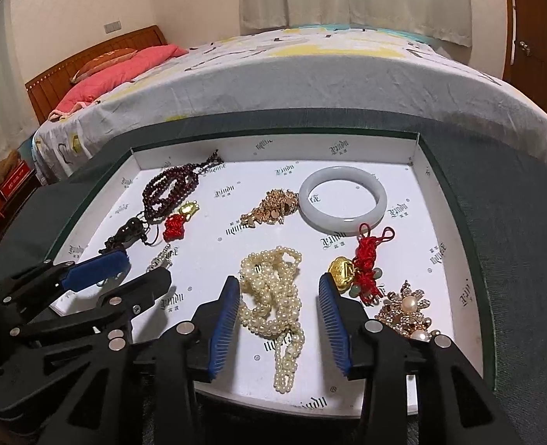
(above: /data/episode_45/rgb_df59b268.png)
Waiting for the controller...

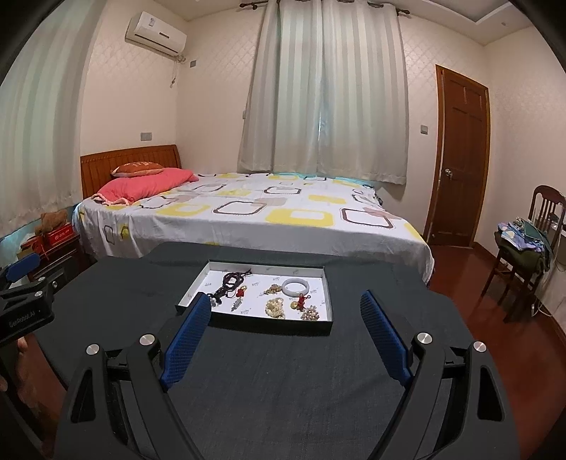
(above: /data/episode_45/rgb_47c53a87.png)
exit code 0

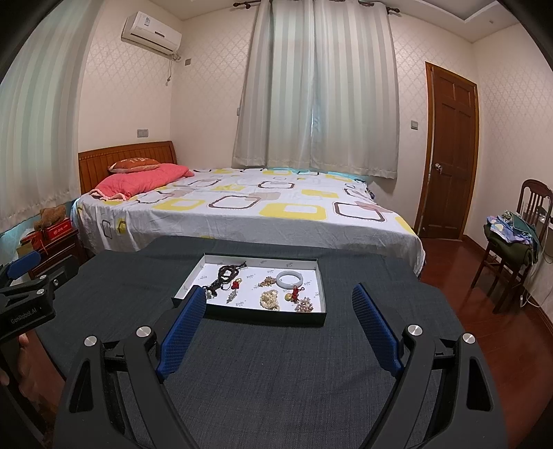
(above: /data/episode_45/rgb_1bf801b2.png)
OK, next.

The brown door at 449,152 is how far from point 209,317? 255.1 centimeters
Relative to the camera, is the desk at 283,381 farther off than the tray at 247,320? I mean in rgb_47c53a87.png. no
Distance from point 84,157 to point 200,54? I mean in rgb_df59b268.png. 65.2 centimeters
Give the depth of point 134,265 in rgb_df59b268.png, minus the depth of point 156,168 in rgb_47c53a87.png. -131.1 centimeters
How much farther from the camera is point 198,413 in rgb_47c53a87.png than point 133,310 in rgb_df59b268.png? 12.1 centimeters
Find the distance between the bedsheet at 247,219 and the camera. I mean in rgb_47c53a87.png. 80.4 centimeters
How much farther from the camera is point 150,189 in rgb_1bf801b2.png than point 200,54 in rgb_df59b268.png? 45.3 centimeters
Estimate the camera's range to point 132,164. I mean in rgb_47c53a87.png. 130.4 centimeters
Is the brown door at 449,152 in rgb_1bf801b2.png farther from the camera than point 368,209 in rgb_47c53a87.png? yes
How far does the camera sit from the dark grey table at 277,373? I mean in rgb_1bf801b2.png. 28.8 centimeters
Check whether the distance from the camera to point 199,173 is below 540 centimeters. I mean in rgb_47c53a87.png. yes
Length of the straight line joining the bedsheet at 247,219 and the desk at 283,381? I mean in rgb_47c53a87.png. 60.8 centimeters
